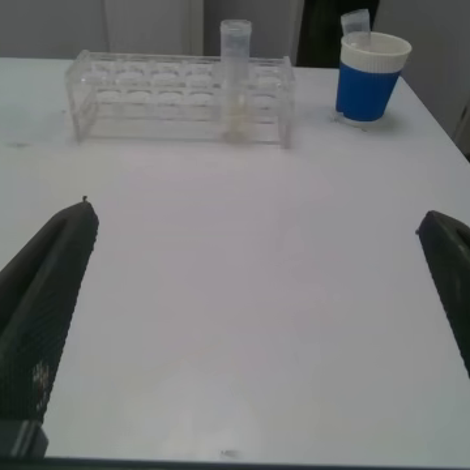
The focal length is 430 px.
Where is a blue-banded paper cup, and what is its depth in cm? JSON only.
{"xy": [372, 64], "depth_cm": 45.9}
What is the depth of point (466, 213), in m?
0.394
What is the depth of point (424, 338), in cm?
29.3
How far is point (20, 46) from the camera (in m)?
1.336
